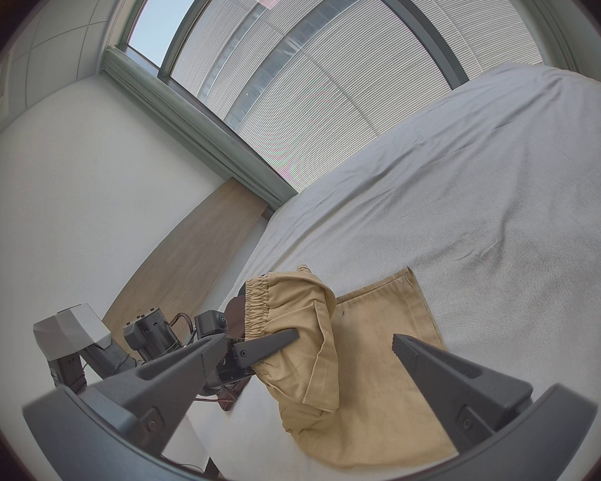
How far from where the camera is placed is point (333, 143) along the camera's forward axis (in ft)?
3.765

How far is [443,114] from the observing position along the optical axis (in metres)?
0.494

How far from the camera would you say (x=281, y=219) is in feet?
3.818

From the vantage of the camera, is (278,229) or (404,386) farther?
(278,229)

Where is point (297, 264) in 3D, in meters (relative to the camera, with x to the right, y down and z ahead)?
(-0.011, 0.078, 0.584)

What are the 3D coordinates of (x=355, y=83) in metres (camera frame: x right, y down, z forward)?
(0.321, -0.959, 0.853)

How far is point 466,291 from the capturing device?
170 mm

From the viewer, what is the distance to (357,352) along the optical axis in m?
0.240

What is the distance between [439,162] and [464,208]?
7.83 inches

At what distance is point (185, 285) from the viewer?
0.867 meters

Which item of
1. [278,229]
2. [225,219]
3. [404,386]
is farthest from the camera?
[225,219]

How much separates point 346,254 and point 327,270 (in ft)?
0.205

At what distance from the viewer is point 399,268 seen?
282mm

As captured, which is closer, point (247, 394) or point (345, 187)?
point (247, 394)

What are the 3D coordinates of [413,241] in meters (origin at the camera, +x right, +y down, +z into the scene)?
(0.207, 0.000, 0.295)

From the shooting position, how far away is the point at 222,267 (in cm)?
105.7

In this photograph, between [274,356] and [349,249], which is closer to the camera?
[274,356]

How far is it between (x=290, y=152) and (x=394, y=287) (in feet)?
4.142

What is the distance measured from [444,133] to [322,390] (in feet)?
2.333

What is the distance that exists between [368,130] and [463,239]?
110.3 centimetres

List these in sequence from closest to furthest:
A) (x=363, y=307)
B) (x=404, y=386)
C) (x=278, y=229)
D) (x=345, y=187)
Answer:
(x=404, y=386) → (x=363, y=307) → (x=345, y=187) → (x=278, y=229)

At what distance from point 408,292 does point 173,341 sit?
33.2 centimetres

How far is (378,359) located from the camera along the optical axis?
207 mm
